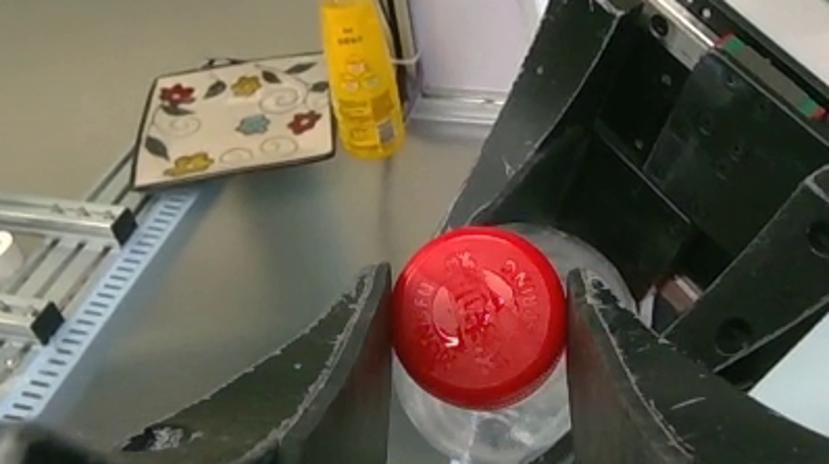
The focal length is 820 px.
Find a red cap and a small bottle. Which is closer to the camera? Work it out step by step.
Red cap: pixel (478, 296), depth ≈ 13.4 cm
Small bottle: pixel (367, 107), depth ≈ 81.6 cm
Depths: 13.4 < 81.6
Closer: red cap
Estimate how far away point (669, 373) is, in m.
0.093
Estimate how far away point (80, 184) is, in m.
1.044
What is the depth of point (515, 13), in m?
0.847
